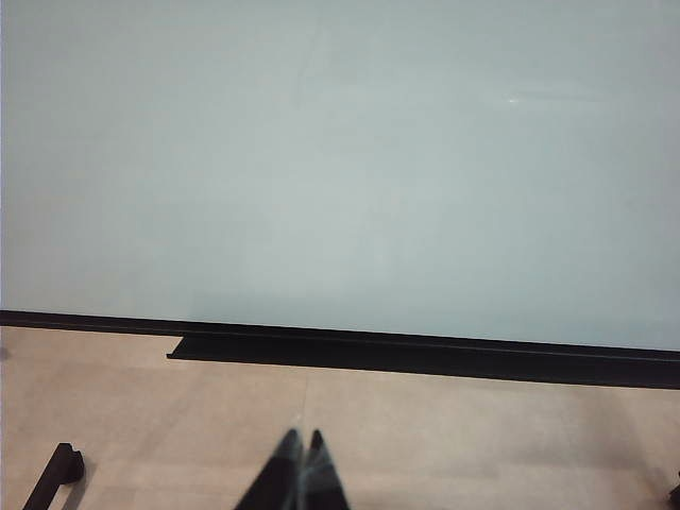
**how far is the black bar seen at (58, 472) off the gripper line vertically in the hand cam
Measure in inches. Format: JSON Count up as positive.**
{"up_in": -10.8}

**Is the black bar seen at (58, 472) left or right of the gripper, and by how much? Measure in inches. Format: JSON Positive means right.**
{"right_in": -9.2}

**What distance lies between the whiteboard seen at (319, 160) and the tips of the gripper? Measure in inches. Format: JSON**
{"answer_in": 16.8}

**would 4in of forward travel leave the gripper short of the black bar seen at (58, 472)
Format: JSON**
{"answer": true}

